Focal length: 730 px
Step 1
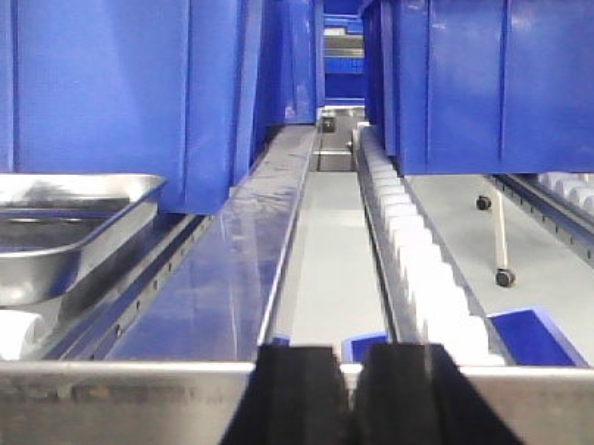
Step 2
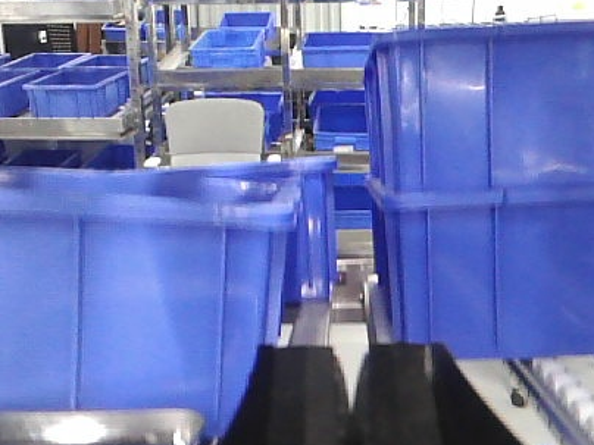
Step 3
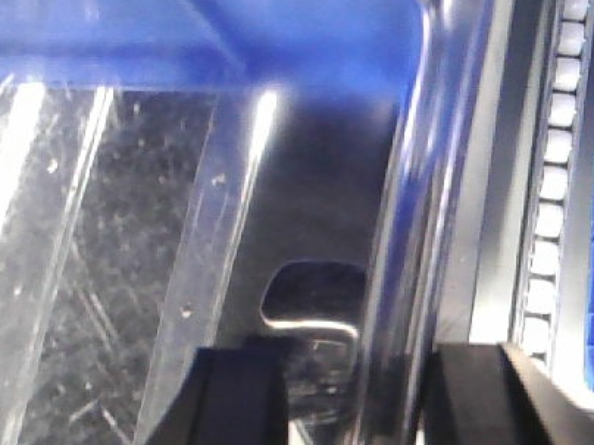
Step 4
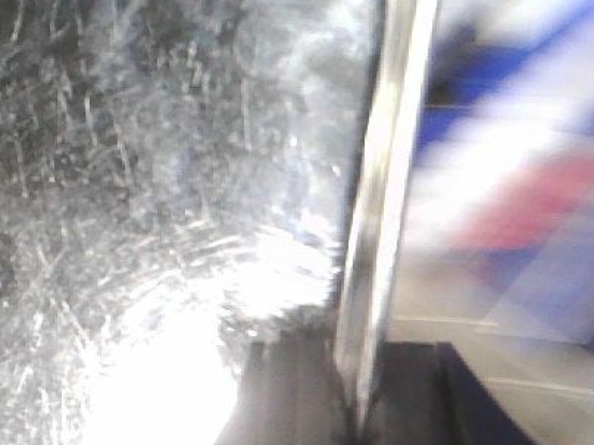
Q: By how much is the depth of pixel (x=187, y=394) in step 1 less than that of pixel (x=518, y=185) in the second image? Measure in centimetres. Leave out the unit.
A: 49.4
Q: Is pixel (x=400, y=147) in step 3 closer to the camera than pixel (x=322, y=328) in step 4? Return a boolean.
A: False
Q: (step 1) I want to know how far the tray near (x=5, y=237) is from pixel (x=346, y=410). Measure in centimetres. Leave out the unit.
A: 34.5
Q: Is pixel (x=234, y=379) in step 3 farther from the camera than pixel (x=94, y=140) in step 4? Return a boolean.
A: False
